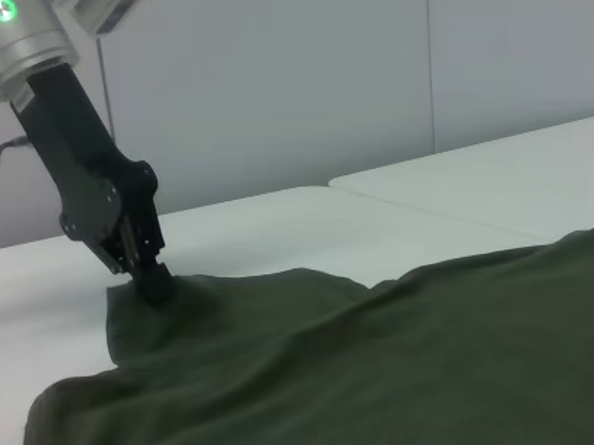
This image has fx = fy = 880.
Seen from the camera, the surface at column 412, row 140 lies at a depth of 1059 mm.
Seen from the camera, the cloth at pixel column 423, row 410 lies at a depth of 407 mm.
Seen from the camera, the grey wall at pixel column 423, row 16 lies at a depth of 1027 mm.
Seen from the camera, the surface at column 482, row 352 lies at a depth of 464 mm.
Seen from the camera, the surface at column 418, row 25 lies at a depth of 1026 mm.
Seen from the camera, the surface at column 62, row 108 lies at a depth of 551 mm.
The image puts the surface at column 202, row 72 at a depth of 919 mm.
